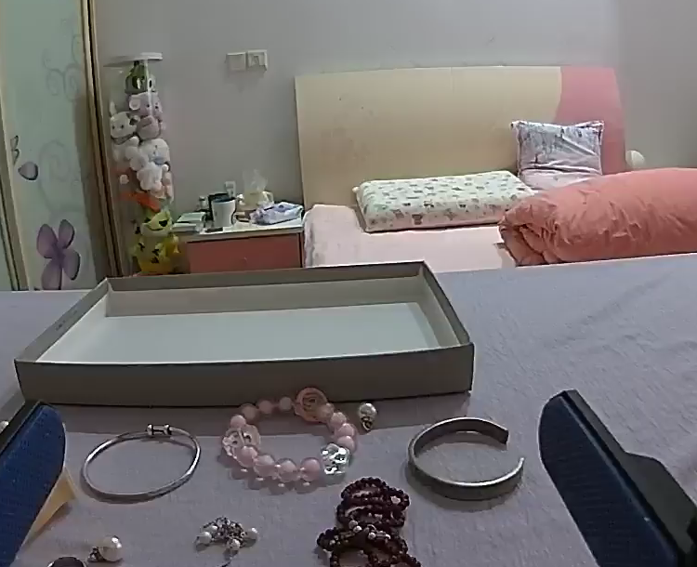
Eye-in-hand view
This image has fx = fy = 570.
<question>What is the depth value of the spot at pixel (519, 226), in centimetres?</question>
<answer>161.0 centimetres from the camera.</answer>
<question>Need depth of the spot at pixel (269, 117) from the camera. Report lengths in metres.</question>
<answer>I'd say 2.344 metres.</answer>
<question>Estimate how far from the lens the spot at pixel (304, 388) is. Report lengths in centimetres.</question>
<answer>About 36.9 centimetres.</answer>
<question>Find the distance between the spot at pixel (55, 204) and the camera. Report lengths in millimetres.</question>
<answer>1861 millimetres from the camera.</answer>
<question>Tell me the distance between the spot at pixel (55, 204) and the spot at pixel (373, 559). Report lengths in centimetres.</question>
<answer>Just about 198.3 centimetres.</answer>
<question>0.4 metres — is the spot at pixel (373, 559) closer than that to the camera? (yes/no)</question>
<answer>yes</answer>
